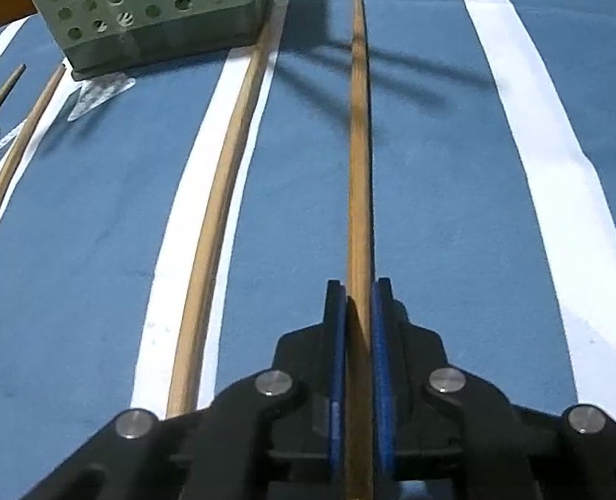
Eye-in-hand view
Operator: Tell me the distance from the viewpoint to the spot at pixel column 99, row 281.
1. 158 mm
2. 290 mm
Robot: 1. 158 mm
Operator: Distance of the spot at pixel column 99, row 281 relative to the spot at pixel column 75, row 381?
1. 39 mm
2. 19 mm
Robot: 1. 39 mm
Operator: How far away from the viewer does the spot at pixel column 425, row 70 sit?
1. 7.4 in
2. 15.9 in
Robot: 1. 7.4 in
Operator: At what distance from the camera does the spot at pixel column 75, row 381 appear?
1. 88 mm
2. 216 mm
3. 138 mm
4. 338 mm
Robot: 3. 138 mm
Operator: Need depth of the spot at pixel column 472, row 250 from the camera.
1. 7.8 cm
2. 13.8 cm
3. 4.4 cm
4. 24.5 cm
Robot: 2. 13.8 cm
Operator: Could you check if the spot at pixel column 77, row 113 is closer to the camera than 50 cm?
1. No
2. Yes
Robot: 2. Yes
